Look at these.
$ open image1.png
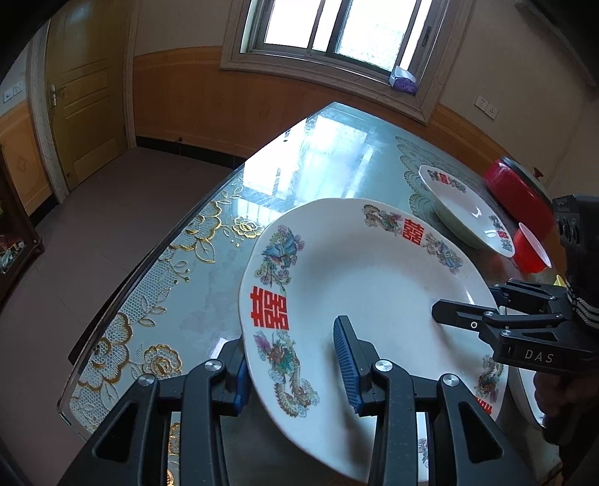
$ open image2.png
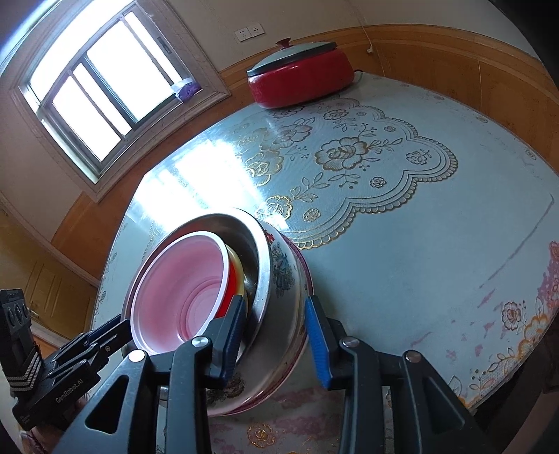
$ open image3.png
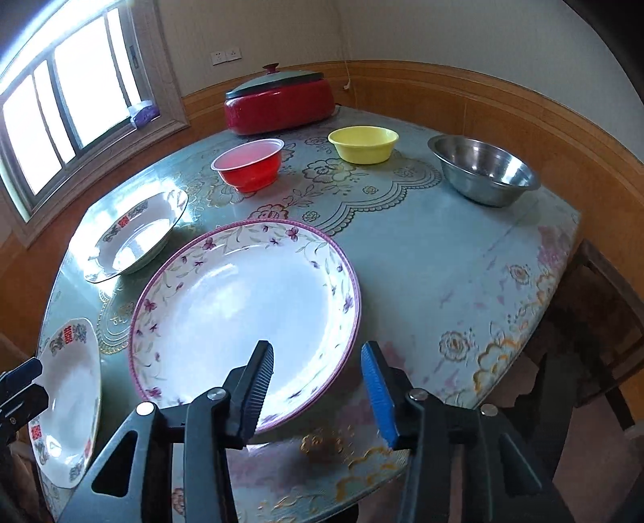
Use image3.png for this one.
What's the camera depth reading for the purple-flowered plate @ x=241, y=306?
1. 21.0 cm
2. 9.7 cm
1.
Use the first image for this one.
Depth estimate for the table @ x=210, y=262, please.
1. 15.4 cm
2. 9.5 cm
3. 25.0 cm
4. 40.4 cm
1.
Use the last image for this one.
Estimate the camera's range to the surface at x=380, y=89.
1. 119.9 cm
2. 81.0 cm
1.
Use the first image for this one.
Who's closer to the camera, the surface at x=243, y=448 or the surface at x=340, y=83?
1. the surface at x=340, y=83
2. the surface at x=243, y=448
2.
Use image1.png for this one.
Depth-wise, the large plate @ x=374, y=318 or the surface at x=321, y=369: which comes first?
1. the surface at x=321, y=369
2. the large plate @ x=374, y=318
1.
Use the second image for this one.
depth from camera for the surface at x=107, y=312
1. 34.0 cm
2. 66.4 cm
1.
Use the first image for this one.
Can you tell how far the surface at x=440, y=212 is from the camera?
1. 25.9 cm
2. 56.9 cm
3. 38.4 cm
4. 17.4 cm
1.
